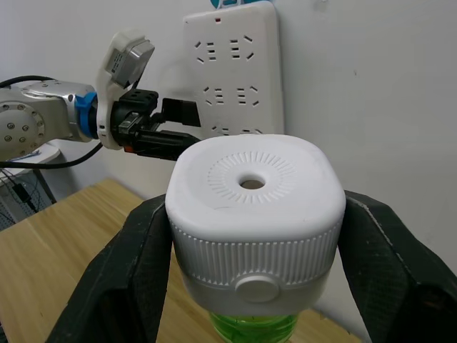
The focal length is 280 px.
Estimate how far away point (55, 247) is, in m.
0.54
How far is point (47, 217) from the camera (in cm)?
63.3
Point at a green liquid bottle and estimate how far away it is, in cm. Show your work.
Pixel: (233, 329)
Edge pixels: (214, 327), (293, 329)
Size in pixels = sqrt((293 - 214)^2 + (329 - 327)^2) = 79 px
Physical size ≈ 2.9 cm
Depth = focal length * physical size / size in pixels = 280 * 2.9 / 79 = 10.3 cm
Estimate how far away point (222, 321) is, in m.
0.10
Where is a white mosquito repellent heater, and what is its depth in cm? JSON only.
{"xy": [255, 201], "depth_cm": 8.0}
